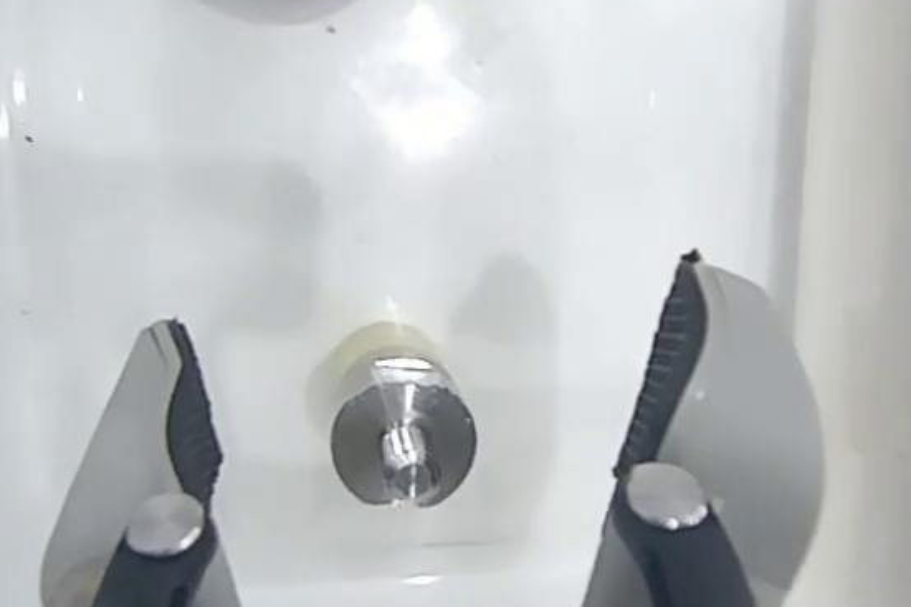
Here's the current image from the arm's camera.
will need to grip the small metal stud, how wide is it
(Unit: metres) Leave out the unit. 0.025
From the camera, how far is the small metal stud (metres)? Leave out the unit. 0.131
